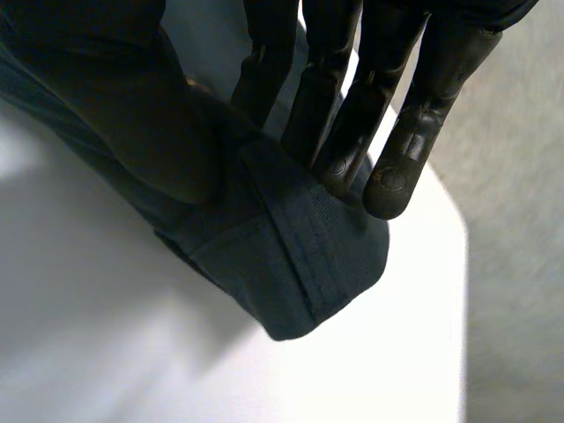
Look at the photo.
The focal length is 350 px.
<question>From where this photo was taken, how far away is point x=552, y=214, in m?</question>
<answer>0.589 meters or so.</answer>
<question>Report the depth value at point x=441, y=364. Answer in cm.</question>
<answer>34.3 centimeters.</answer>
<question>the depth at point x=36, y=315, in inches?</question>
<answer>Estimated at 5.0 inches.</answer>
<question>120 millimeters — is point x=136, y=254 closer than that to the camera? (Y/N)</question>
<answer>N</answer>
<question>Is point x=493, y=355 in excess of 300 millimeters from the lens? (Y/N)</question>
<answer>Y</answer>
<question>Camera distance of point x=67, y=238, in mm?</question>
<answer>Approximately 145 millimeters.</answer>
